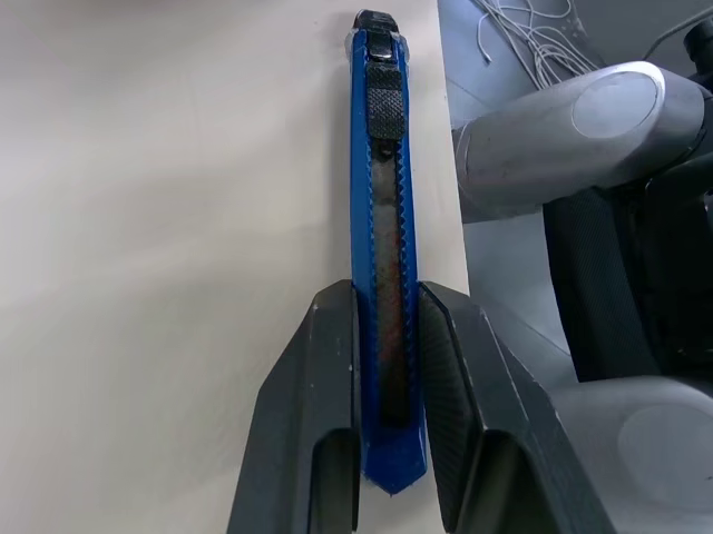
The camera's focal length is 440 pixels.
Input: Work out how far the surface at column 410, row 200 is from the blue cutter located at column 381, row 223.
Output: I'd say 0.9 centimeters.
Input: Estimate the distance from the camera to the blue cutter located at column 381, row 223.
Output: Depth: 10.2 centimeters.
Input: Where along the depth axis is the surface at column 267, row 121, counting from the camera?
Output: 11.8 centimeters.
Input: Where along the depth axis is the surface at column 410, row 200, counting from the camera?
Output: I'd estimate 10.4 centimeters.
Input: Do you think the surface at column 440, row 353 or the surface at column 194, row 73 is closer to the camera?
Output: Should be the surface at column 440, row 353.
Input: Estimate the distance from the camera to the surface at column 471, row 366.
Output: The camera is 6.7 centimeters from the surface at column 471, row 366.
